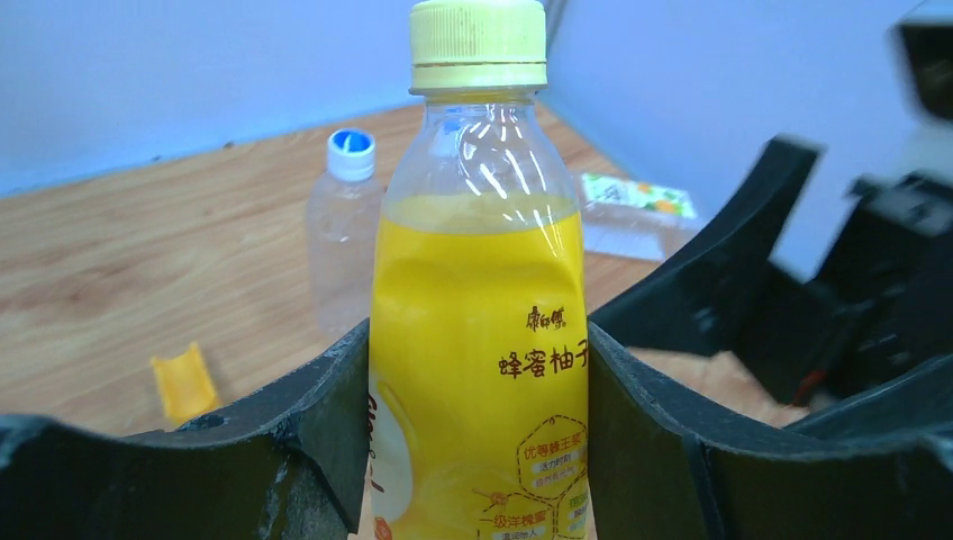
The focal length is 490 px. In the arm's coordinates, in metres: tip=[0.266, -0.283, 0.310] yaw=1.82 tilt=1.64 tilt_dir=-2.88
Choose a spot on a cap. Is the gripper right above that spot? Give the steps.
Cap: at (479, 46)
Spot straight below the gripper: (480, 331)
Gap right in the image ≈ -0.017 m
Gap up in the image ≈ 0.009 m
Image right, in the arm's axes = (cos(yaw), sin(yaw)) = (cos(1.82), sin(1.82)) = (-0.247, 0.969)
Image up, in the arm's axes = (-sin(yaw), cos(yaw)) = (-0.969, -0.247)
Move = gap right × image right + gap up × image up = -0.017 × (-0.247, 0.969) + 0.009 × (-0.969, -0.247) = (-0.005, -0.019) m
Target = tip + move = (0.266, -0.283) + (-0.005, -0.019) = (0.261, -0.302) m
Distance to move = √((-0.005)² + (-0.019)²) = 0.01965 m
Lined up (within 0.02 m)? 0.01965 < 0.02, so yes
